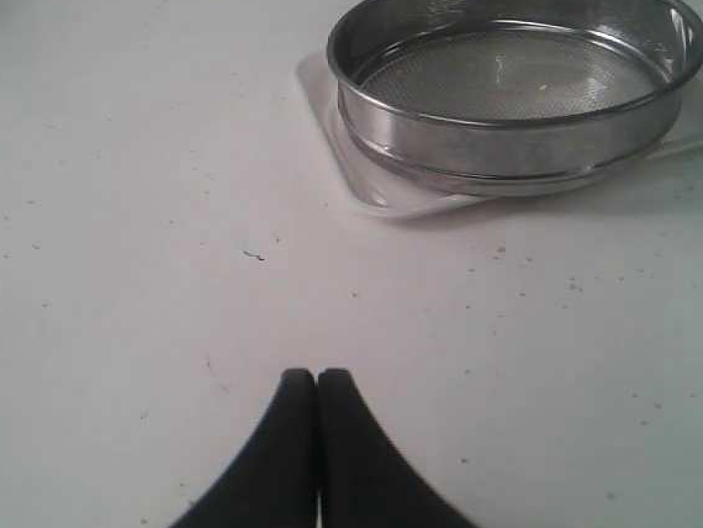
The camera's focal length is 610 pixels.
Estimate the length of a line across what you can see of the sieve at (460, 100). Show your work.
Real size ≈ 21.3 cm
Edge pixels: (323, 100), (681, 100)
Size in pixels = 681 − 323 = 358 px
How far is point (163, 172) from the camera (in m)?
0.39
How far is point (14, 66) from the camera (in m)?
0.52
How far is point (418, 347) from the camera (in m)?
0.27
